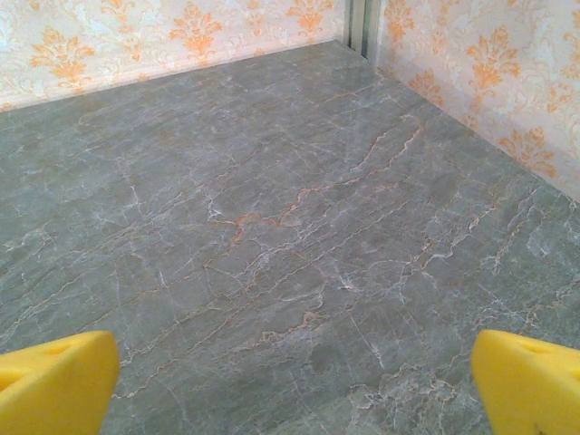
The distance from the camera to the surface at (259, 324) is 182 mm.
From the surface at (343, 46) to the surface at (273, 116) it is 181 mm.
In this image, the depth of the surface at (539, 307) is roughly 180 mm.
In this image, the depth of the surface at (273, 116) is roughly 328 mm.
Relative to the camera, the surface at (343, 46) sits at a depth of 439 mm.
